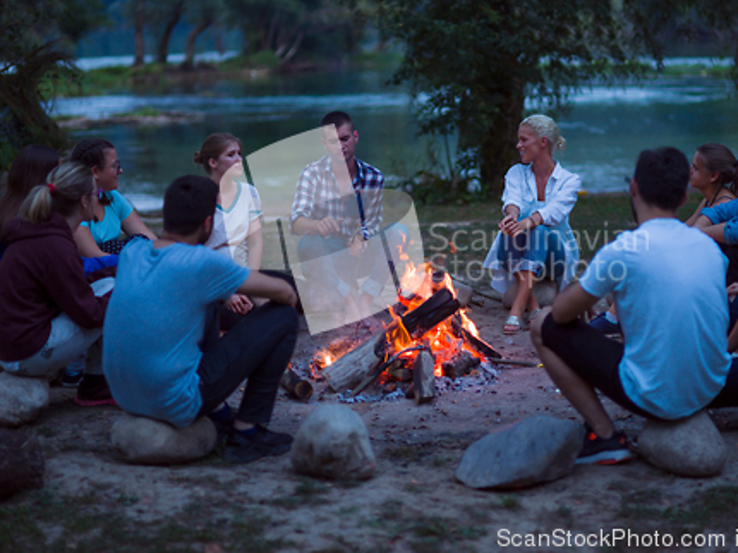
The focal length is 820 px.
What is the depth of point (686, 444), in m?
3.479
